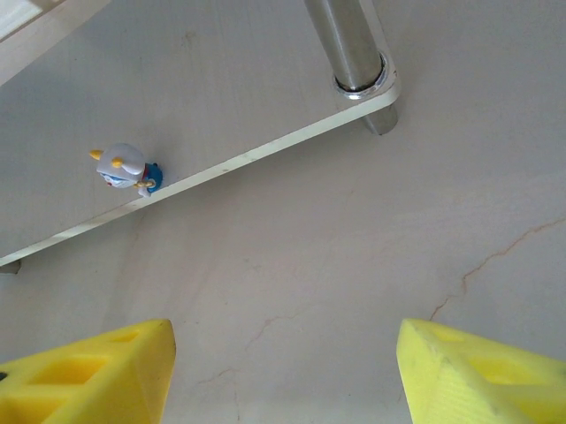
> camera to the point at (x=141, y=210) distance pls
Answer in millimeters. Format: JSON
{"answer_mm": 345}
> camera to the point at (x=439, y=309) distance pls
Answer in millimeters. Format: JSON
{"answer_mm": 215}
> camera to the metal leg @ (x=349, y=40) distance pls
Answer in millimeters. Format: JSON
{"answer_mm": 157}
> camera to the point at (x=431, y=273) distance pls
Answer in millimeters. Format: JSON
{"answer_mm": 221}
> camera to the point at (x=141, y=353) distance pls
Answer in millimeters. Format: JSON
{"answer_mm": 75}
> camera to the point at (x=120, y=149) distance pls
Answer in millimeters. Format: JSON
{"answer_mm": 217}
